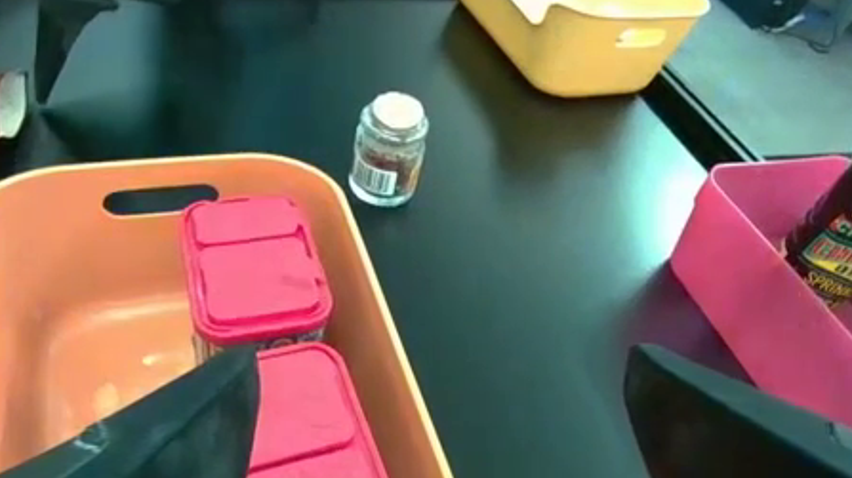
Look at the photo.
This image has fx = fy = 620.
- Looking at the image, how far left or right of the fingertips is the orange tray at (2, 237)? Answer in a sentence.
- The lateral shift required before the jaws line up with the orange tray at (2, 237) is 16.2 cm to the left.
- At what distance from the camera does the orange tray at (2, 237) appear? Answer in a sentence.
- In camera coordinates, the orange tray at (2, 237) has a depth of 23.4 cm.
